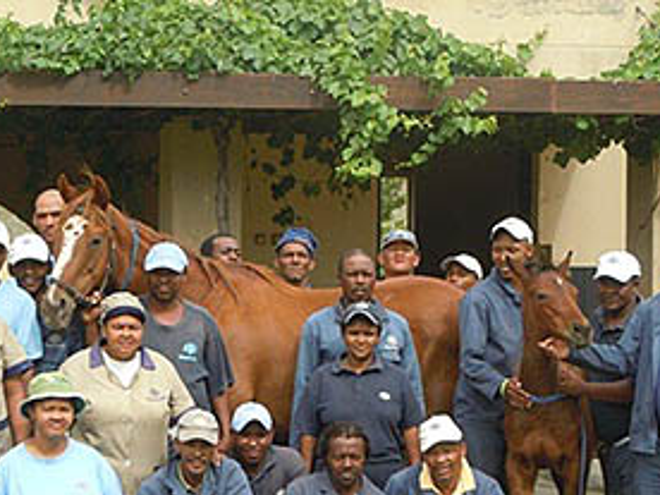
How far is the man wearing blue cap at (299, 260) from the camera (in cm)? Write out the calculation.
Edge pixels: (296, 226), (296, 286)
Actual span ≈ 35.0 cm
Span in the image = 286 - 226 = 60 px
Focal length ≈ 1600 px
Distance = focal length · actual span / span in the image = 1600 · 35.0 / 60 = 933.3 cm
